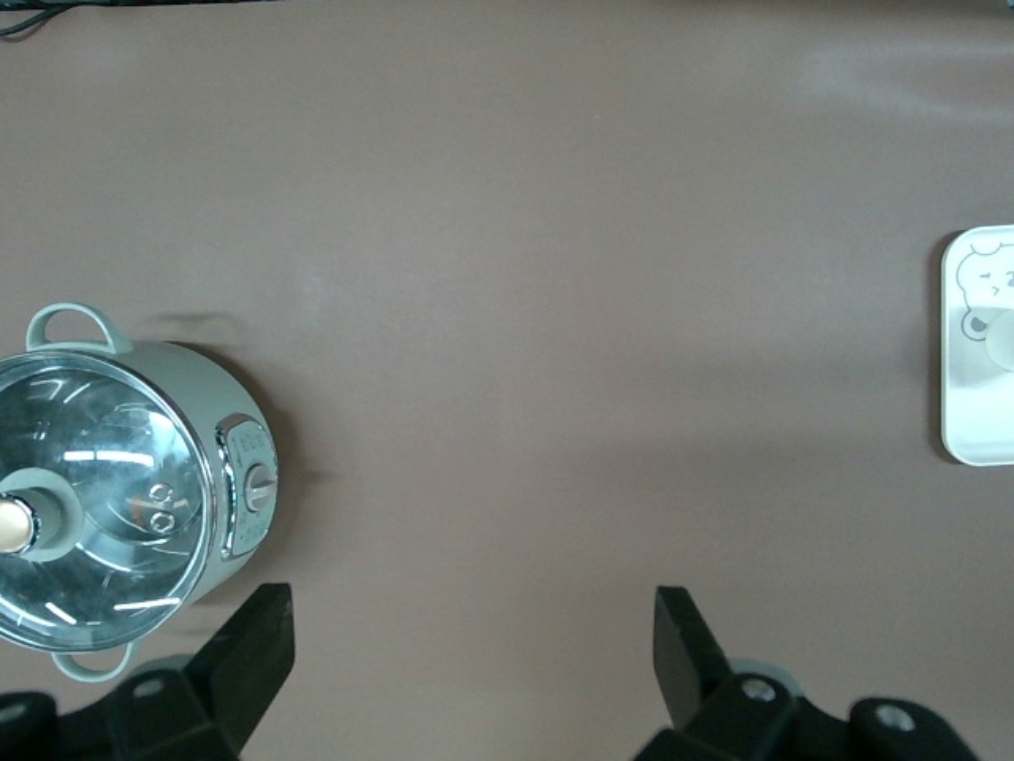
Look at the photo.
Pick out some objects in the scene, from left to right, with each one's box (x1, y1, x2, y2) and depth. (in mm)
light green electric pot: [0, 303, 277, 682]; 542 mm
white plastic container: [941, 225, 1014, 466]; 563 mm

